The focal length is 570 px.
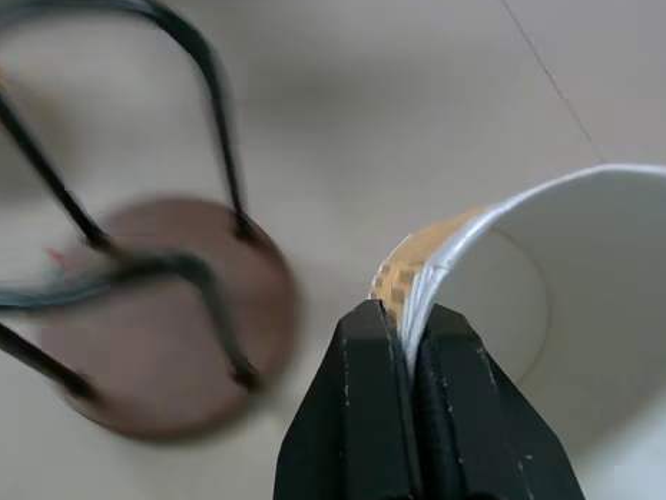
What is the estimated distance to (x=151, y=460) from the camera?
8.59 inches

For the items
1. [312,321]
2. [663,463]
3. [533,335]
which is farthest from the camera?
[312,321]

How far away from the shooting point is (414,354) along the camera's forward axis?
0.074 m

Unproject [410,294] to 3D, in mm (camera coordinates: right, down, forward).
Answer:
(11, 6, 77)

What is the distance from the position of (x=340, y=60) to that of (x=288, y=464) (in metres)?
0.284

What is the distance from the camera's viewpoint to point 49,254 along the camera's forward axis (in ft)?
0.815

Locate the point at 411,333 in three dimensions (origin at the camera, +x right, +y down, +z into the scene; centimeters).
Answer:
(1.0, 1.1, 7.5)

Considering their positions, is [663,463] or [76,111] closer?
[663,463]

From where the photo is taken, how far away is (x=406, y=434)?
6.2cm

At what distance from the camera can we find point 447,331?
0.244 feet

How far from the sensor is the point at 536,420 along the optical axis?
0.064m

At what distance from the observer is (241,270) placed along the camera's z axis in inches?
9.91

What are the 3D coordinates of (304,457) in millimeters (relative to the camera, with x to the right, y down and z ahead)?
(-3, 23, 63)

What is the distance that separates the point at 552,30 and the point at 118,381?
1.026ft

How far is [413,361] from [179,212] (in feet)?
0.679

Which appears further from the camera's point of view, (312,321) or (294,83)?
(294,83)

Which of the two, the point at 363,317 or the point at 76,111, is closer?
the point at 363,317

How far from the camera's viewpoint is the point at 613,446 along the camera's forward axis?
0.391 feet

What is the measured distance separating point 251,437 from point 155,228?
0.102 m

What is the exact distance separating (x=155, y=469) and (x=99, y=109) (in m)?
0.175

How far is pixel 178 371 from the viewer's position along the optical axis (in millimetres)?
228

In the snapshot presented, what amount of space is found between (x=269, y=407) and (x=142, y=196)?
11.5 cm

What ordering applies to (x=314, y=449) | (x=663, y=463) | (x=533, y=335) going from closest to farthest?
(x=314, y=449) → (x=663, y=463) → (x=533, y=335)
